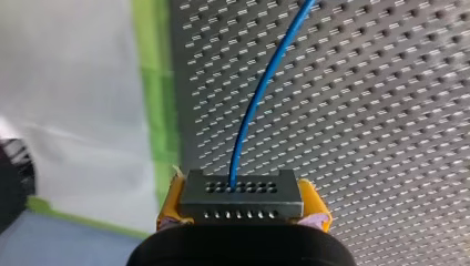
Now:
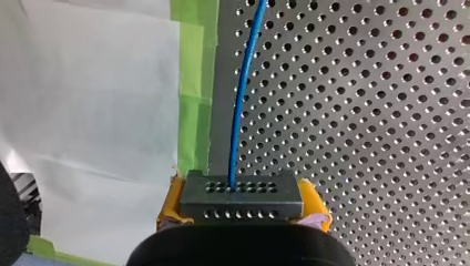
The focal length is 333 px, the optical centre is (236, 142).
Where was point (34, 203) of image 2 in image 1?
[31, 166]
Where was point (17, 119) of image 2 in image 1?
[0, 89]
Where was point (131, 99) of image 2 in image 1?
[97, 70]
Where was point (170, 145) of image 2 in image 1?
[139, 116]
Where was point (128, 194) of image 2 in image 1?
[108, 161]
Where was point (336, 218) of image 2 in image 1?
hidden
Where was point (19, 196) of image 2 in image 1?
[11, 160]
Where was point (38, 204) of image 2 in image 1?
[34, 167]
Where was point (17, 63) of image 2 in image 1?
out of view
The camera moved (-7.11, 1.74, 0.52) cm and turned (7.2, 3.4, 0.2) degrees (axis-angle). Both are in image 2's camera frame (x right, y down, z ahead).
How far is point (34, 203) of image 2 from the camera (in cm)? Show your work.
Match in image 1: (31, 166)
Lens distortion: small
Without the rotation = (31, 166) rotated by (-7.2, -3.4, -0.2) degrees = (-1, 211)
Disparity in x = -1 - 34 = -35 px
Pixels from centre = -1 - 236 = -237 px
Depth = (focal length · move right - pixels from centre · move ahead) / disparity = (333 · (-7.11) - (-237) · 0.52) / (-35) = (-2367.63 - (-123.24)) / (-35) = -2244.39 / (-35) = 64.1 cm
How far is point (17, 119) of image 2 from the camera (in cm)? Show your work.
Match in image 1: (0, 89)
Lens distortion: small
Without the rotation = (0, 89) rotated by (-7.2, -3.4, -0.2) degrees = (-28, 131)
Disparity in x = -28 - 17 = -45 px
Pixels from centre = -28 - 236 = -264 px
Depth = (focal length · move right - pixels from centre · move ahead) / disparity = (333 · (-7.11) - (-264) · 0.52) / (-45) = (-2367.63 - (-137.28)) / (-45) = -2230.35 / (-45) = 49.6 cm
